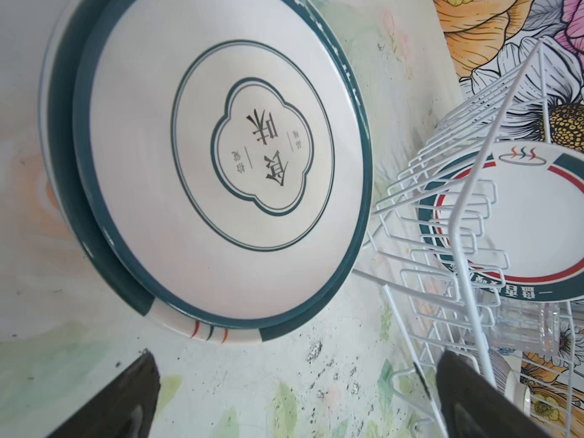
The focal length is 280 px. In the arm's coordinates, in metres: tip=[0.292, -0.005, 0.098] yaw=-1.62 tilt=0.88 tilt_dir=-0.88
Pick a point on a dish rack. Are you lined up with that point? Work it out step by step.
Dish rack: pixel (409, 243)
Going straight down, the gripper lands at: (217, 331)
Gap right in the picture ≈ 0.257 m
Gap up in the picture ≈ 0.033 m
Picture right, in the arm's axes = (cos(yaw), sin(yaw)) = (cos(-1.62), sin(-1.62)) = (-0.049, -0.999)
Picture up, in the arm's axes = (-sin(yaw), cos(yaw)) = (0.999, -0.049)
Move = gap right × picture right + gap up × picture up = 0.257 × (-0.049, -0.999) + 0.033 × (0.999, -0.049) = (0.020, -0.258) m
Goal = tip + move = (0.292, -0.005) + (0.020, -0.258) = (0.312, -0.263) m
Length of the move = √(0.020² + (-0.258)²) = 0.259 m
Lined up (within 0.02 m)? 0.259 ≥ 0.02, so no
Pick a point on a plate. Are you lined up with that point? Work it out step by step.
Plate: pixel (566, 224)
Going straight down, the gripper lands at: (217, 331)
Gap right in the picture ≈ 0.301 m
Gap up in the picture ≈ 0.051 m
Picture right, in the arm's axes = (cos(yaw), sin(yaw)) = (cos(-1.62), sin(-1.62)) = (-0.049, -0.999)
Picture up, in the arm's axes = (-sin(yaw), cos(yaw)) = (0.999, -0.049)
Move = gap right × picture right + gap up × picture up = 0.301 × (-0.049, -0.999) + 0.051 × (0.999, -0.049) = (0.036, -0.303) m
Goal = tip + move = (0.292, -0.005) + (0.036, -0.303) = (0.328, -0.308) m
Length of the move = √(0.036² + (-0.303)²) = 0.305 m
Lined up (within 0.02 m)? 0.305 ≥ 0.02, so no
